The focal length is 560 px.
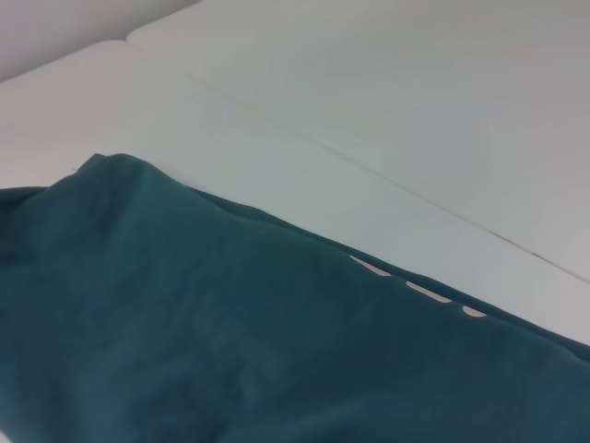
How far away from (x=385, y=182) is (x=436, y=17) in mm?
342

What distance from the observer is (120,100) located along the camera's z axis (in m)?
0.612

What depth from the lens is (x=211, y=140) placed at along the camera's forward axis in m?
0.535

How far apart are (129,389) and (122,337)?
4.0 cm

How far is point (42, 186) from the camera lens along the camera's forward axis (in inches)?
18.15

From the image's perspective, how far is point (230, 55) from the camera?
0.671 m

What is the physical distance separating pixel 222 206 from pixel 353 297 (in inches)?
5.75

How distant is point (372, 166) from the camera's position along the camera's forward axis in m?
0.477

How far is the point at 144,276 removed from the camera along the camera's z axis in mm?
391

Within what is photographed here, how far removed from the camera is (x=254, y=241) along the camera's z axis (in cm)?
40.6

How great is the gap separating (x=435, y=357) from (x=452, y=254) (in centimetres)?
9.0

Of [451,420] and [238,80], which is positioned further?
[238,80]

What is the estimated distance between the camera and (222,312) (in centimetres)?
36.5

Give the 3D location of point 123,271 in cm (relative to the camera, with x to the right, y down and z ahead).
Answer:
(-12.4, 3.4, 39.3)

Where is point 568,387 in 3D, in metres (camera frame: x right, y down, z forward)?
(0.145, 0.089, 0.305)

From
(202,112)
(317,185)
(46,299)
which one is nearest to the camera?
(46,299)

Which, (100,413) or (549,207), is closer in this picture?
(100,413)

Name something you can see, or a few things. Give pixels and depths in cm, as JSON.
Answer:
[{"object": "shirt", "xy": [231, 342], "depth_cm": 34.6}]
